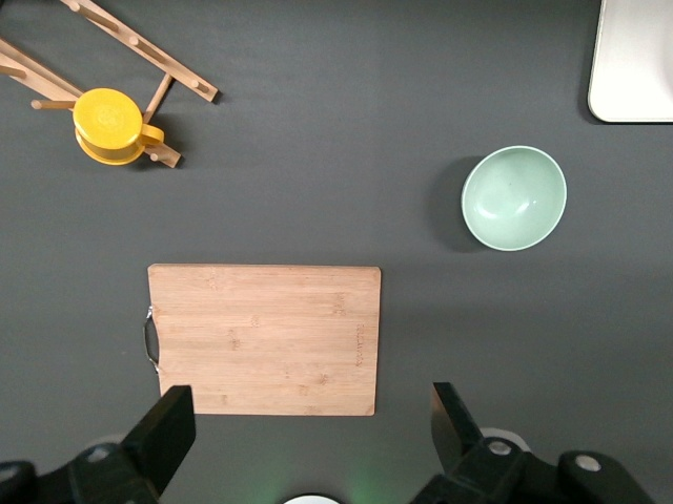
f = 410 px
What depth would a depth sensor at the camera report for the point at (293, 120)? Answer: Around 54.3 cm
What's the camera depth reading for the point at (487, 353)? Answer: Around 62.9 cm
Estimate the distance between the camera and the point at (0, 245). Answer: Around 57.6 cm
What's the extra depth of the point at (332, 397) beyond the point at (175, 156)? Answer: Around 9.5 cm
